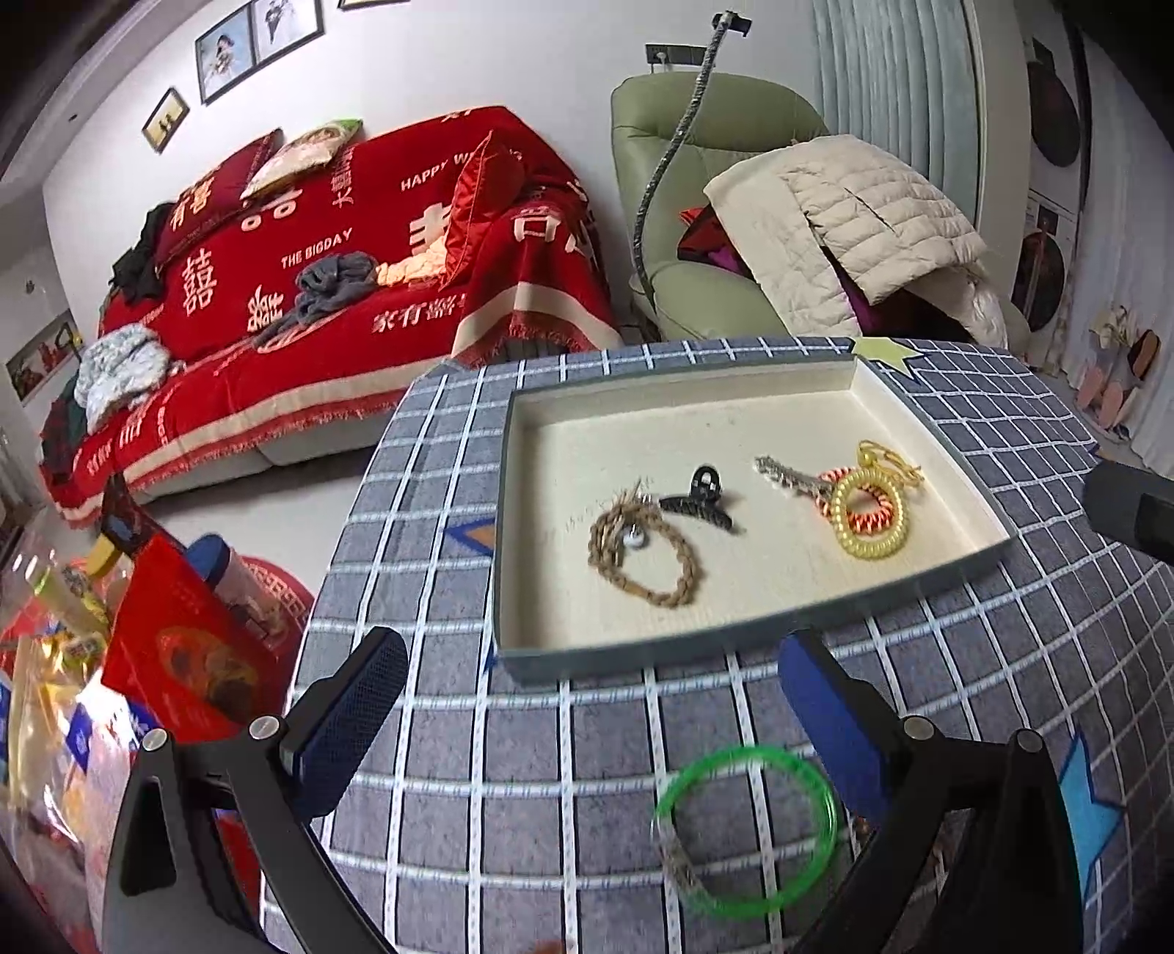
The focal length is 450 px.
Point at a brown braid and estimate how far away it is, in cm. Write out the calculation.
Location: (629, 511)
Endpoints: (602, 514), (688, 601)
Apparent size = sqrt((688 - 602)^2 + (601 - 514)^2) = 122 px
Physical size: about 6.5 cm
Depth = focal length * physical size / apparent size = 450 * 6.5 / 122 = 24.0 cm
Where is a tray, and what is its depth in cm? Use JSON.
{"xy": [577, 442], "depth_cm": 32.4}
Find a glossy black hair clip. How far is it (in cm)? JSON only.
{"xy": [703, 498], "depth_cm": 24.6}
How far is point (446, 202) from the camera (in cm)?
115.0
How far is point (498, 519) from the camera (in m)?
0.23
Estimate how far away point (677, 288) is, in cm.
71.1
